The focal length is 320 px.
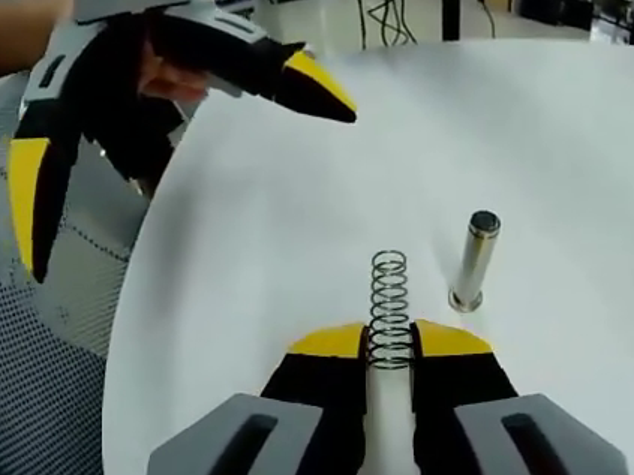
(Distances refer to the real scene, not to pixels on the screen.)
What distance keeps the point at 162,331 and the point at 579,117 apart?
383mm

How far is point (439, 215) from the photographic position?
0.591ft

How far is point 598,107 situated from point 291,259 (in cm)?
34.6

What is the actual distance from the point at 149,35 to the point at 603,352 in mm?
295

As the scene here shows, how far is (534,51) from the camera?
1.109 ft

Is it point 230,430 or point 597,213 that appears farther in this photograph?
point 597,213

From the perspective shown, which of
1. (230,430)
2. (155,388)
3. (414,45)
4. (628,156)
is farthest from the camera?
(414,45)

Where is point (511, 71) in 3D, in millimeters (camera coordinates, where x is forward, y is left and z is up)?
(297, -236, 202)

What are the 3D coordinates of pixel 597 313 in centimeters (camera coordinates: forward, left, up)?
(11.1, -13.5, -4.7)

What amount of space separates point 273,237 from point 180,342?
8.6cm

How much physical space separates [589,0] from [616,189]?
18.975 ft

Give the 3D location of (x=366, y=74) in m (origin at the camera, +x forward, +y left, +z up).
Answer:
(0.347, -0.055, 0.198)

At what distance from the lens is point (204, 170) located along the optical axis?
0.268 metres

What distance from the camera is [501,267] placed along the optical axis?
0.146 m

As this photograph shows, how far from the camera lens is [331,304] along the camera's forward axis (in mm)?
158

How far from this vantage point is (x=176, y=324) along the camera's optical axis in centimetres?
16.8

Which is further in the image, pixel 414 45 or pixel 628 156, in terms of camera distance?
pixel 414 45

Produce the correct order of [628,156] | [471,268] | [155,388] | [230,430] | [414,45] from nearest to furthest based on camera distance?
[230,430], [471,268], [155,388], [628,156], [414,45]

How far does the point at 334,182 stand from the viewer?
22.0 cm

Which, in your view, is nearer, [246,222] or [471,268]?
[471,268]

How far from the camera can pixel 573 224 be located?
0.148 meters

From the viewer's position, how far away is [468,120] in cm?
24.0

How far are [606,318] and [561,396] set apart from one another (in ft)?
0.164
